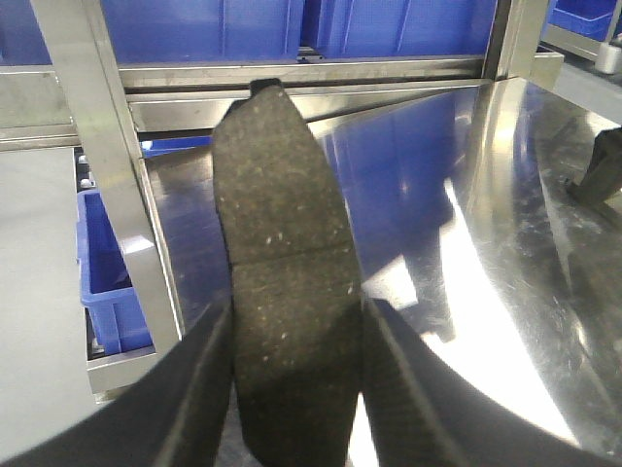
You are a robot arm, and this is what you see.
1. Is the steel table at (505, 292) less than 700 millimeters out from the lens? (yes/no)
yes
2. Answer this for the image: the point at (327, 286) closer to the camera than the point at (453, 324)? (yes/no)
yes
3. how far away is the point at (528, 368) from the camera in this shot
346 millimeters
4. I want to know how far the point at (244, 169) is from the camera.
115 millimeters
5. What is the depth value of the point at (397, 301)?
400 millimeters
